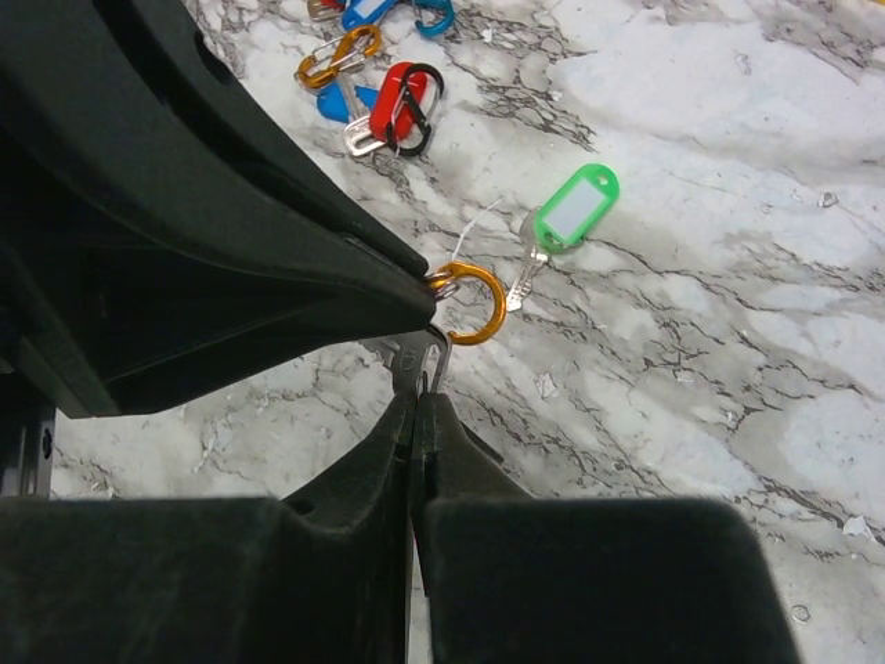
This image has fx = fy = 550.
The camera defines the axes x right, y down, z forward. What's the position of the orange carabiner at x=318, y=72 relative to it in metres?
(-0.070, -0.146, 0.302)
